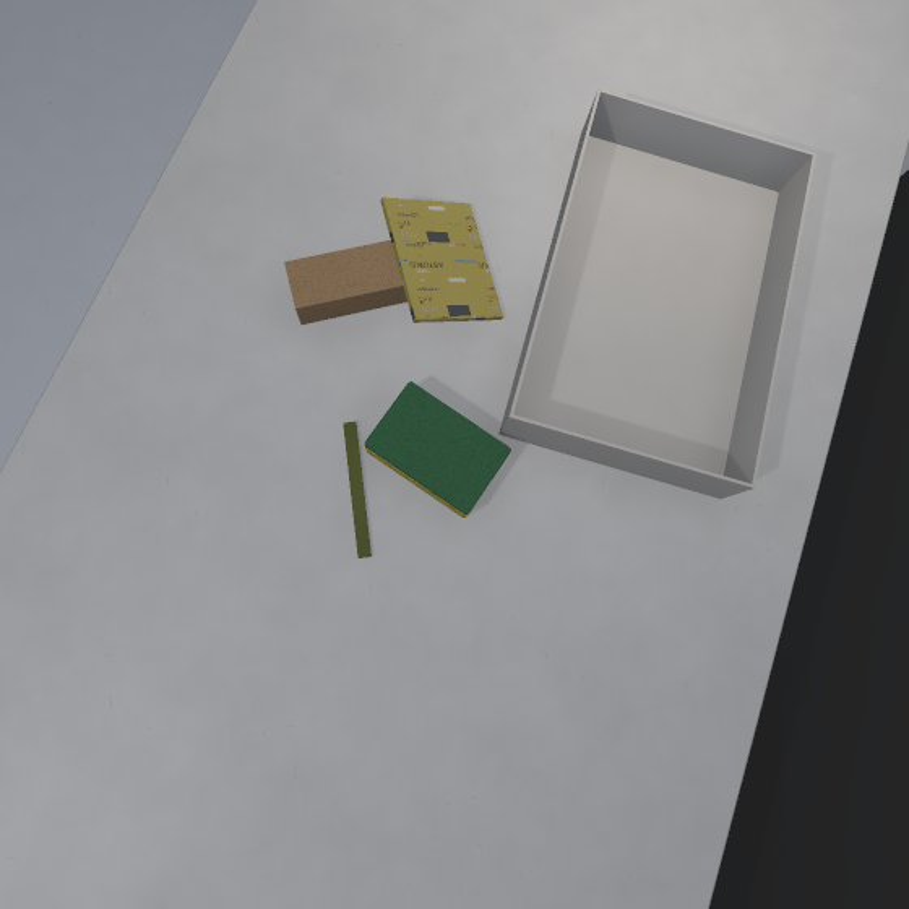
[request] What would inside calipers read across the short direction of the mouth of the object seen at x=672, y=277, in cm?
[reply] 21.3 centimetres
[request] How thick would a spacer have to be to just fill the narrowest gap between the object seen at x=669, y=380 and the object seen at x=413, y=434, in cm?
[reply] 1.2 centimetres
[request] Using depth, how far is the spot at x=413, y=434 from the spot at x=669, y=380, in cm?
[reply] 25.8 centimetres
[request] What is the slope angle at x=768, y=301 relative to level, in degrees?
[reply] 90°
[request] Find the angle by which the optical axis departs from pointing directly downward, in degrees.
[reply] 13°
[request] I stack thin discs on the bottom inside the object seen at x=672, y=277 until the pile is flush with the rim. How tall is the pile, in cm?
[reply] 6.2 centimetres
